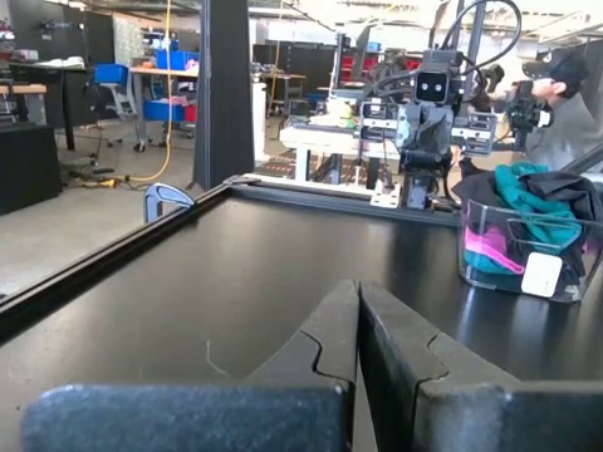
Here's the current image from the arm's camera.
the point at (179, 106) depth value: 5.41 m
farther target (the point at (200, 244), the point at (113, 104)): The point at (113, 104)
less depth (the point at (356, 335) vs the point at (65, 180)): The point at (356, 335)
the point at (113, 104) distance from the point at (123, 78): 0.45 m
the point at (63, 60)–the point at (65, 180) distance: 1.46 m
